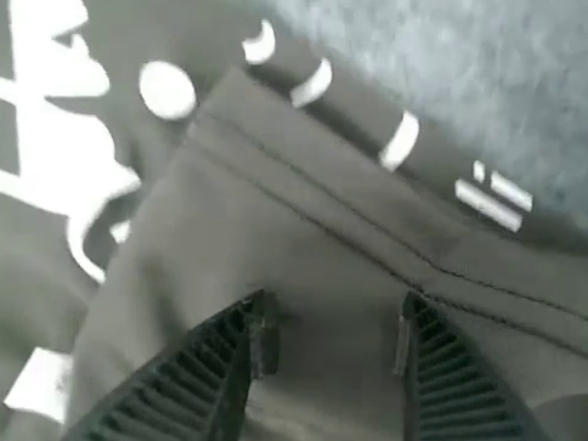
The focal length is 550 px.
1. Find out if the spot at pixel <496, 413> is farther than 20 cm from the camera
no
2. If I'm looking through this camera, how far away is the spot at pixel <196, 137> (centimetres)?
12.6 cm
3. If I drew a straight line from the spot at pixel <538, 394> to the spot at pixel <229, 248>, how long would it be (centimetres)?
8.1 cm
4. How far away from the viewer does the spot at pixel <373, 30> sit (centimetres)?
12.9 cm
5. Please report the distance between the lens and the spot at pixel <505, 255>. In centimetres, please.
13.0 cm
6. Can you tell how far the spot at pixel <538, 394> is from the camera (centimetres)?
12.9 cm
7. The spot at pixel <230, 54> is how far from the camera (centimetres)?
12.3 cm
